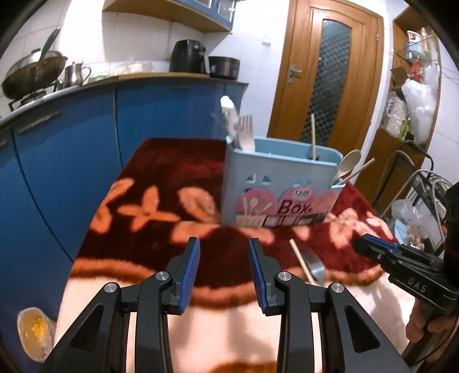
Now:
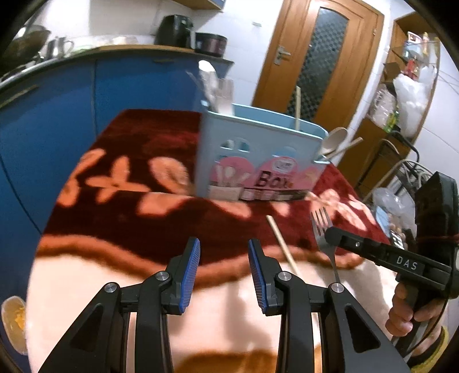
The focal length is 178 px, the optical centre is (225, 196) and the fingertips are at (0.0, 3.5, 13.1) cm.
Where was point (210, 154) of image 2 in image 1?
[236, 187]
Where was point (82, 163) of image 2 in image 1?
[112, 191]
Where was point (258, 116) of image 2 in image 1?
[277, 148]
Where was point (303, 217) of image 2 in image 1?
[322, 239]
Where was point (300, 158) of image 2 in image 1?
[317, 185]
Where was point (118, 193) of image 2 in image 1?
[150, 222]
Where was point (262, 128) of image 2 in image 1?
[282, 162]
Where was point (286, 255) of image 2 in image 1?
[306, 275]
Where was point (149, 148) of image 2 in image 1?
[177, 178]
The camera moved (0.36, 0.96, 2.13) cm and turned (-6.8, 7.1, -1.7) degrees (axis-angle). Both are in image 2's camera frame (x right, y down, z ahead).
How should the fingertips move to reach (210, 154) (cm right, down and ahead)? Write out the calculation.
Match in image 1: (236, 187)
Lens distortion: small
With the camera's turn undone = (236, 187) rotated by (6.8, -7.1, 1.7) degrees = (214, 166)
Disparity in y = 166 - 154 = 12 px
Pixels from centre = 166 - 196 = -30 px
Depth = (focal length × move down - pixels from centre × move ahead) / disparity = (178 × 0.96 - (-30) × 2.13) / 12 = (170.88 - (-63.9)) / 12 = 234.78 / 12 = 19.6 cm
Right of the camera = (x - centre x) × depth / focal length = (210 - 225) × 19.6 / 178 = -1.7 cm
Down from the camera = (y - centre y) × depth / focal length = (154 - 196) × 19.6 / 178 = -4.6 cm
From the fingertips = (right, down, depth) - fingertips = (-1.7, -4.6, 19.6) - (0.0, 3.5, 13.1) = (-1.7, -8.1, 6.5) cm
Between the fingers? no
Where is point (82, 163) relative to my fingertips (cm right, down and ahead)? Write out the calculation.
Match in image 1: (112, 191)
Lens distortion: too large to triangulate
Estimated depth ≈ 21.4 cm
Right of the camera ≈ -23.2 cm
Down from the camera ≈ -5.4 cm
From the fingertips = (right, down, depth) - fingertips = (-23.2, -5.4, 21.4) - (0.0, 3.5, 13.1) = (-23.2, -8.9, 8.3) cm
Between the fingers? no
